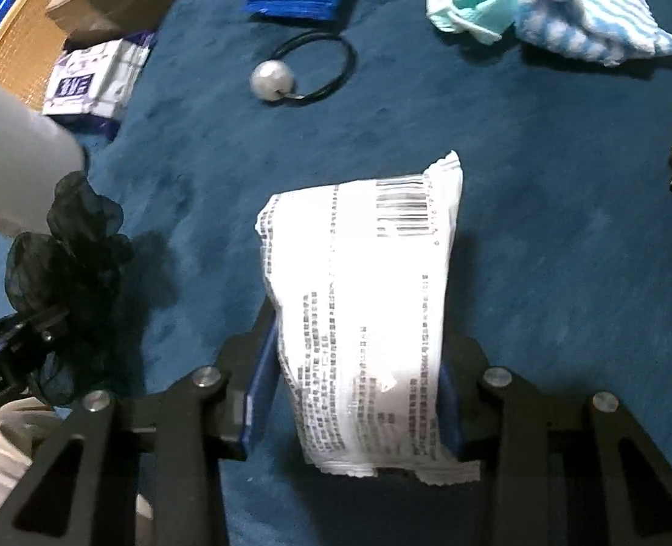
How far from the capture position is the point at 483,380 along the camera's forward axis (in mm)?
80

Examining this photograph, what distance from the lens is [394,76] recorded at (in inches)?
6.75

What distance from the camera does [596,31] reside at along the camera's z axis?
118 millimetres

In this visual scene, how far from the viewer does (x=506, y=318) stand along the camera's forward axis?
141mm

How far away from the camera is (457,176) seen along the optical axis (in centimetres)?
10.3

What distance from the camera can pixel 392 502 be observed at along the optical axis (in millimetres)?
142

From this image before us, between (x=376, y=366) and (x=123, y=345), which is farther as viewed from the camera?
(x=123, y=345)

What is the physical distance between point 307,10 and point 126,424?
8.82 inches

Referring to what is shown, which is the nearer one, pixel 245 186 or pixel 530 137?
pixel 530 137

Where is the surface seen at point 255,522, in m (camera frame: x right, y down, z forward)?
(-0.042, 0.131, 0.158)

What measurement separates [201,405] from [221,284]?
0.371 feet

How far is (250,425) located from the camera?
75mm

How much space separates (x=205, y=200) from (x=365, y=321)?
137mm

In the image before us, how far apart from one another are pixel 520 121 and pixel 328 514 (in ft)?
0.666

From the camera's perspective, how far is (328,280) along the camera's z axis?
98mm

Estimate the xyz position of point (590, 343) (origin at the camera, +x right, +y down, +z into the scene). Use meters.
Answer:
(0.105, 0.034, 0.128)

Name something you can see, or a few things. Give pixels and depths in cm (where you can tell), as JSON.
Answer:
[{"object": "striped cloth", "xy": [590, 6], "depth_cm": 11.4}, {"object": "pearl hair tie", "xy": [290, 76]}, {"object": "white printed soft packet", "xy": [363, 304], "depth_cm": 9.5}]

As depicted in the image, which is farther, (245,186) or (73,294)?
(245,186)
